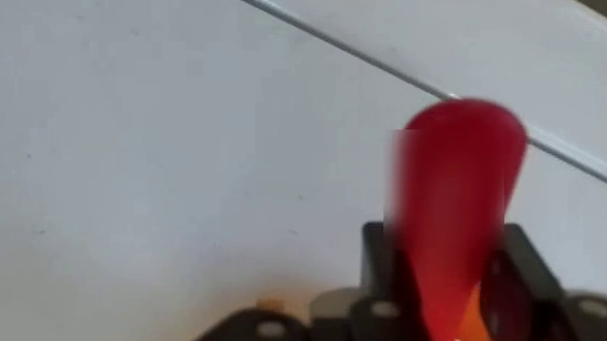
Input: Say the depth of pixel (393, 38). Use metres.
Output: 0.330
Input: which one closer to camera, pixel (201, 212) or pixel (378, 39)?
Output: pixel (201, 212)
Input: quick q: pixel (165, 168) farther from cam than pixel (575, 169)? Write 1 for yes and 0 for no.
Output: 0
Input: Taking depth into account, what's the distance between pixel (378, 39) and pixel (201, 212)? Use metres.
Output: 0.113
